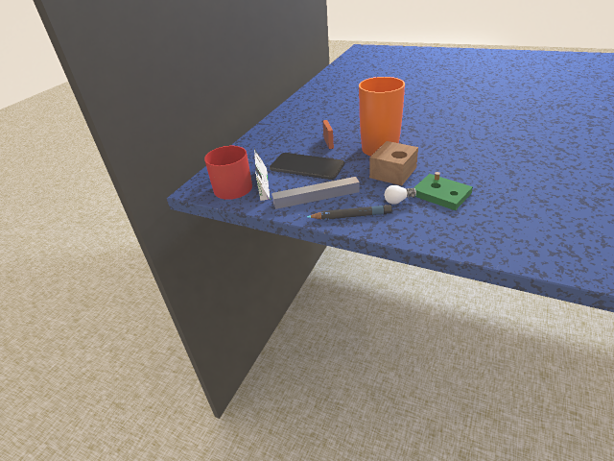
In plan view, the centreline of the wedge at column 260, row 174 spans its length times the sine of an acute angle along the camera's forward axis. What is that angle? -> 83 degrees
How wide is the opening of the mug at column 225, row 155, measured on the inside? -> 7.6 cm
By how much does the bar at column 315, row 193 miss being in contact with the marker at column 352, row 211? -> 5.1 cm
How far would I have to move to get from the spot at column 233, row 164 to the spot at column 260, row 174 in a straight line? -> 6.2 cm
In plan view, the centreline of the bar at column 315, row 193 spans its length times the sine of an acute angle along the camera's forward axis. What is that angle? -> 13 degrees
